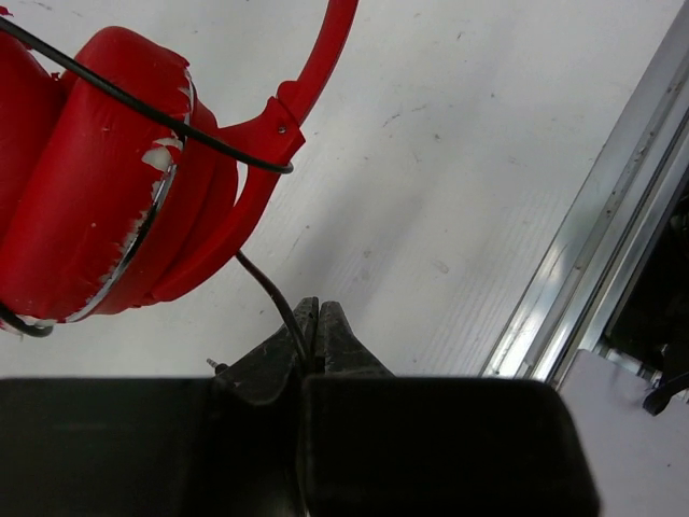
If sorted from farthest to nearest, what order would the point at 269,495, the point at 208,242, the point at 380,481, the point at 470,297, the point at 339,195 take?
the point at 339,195
the point at 470,297
the point at 208,242
the point at 269,495
the point at 380,481

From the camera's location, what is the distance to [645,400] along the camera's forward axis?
265 millimetres

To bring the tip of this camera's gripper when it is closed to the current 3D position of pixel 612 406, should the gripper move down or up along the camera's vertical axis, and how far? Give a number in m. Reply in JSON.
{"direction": "down", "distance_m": 0.076}

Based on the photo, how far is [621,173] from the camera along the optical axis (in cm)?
29.8

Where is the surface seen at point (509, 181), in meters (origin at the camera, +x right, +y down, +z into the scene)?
(0.123, -0.057, 0.298)

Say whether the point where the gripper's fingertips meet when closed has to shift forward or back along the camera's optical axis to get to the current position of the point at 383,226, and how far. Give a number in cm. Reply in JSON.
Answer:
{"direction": "forward", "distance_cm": 15.6}

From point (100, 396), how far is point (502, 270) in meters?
0.290

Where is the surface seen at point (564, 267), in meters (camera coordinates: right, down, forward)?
(0.158, 0.003, 0.290)

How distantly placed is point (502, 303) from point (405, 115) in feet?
0.502

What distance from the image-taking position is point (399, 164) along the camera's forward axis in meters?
0.310

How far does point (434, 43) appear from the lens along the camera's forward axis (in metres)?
0.320

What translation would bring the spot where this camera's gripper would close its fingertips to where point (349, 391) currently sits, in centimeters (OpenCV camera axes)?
(0.6, -0.7, -11.6)

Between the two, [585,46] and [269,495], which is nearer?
[269,495]

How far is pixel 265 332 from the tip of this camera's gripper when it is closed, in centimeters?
16.6

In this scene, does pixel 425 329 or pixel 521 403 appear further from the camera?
pixel 425 329

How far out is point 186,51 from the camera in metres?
0.346

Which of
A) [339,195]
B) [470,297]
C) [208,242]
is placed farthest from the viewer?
[339,195]

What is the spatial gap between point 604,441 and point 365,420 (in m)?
0.305

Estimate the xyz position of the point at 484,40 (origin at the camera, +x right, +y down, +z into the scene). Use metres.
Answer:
(0.112, -0.167, 0.315)

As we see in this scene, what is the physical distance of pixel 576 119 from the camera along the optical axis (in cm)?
29.9

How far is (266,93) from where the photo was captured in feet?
1.088

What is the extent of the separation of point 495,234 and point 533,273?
3.6cm

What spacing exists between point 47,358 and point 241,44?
0.291m

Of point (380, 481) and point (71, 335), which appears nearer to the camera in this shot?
point (380, 481)

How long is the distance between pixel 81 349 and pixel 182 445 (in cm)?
34.6

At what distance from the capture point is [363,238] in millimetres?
306

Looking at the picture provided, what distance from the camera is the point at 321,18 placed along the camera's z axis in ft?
1.099
